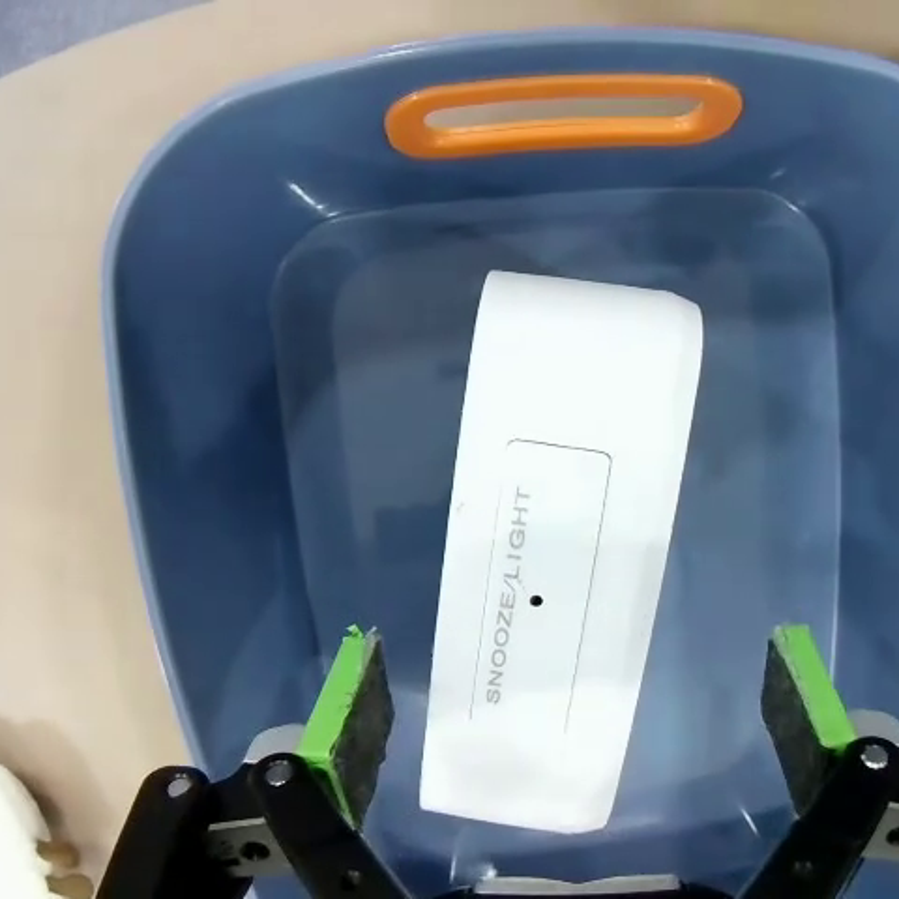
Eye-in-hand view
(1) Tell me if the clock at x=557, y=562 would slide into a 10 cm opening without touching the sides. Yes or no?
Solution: Yes
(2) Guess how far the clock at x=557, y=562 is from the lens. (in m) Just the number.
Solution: 0.142
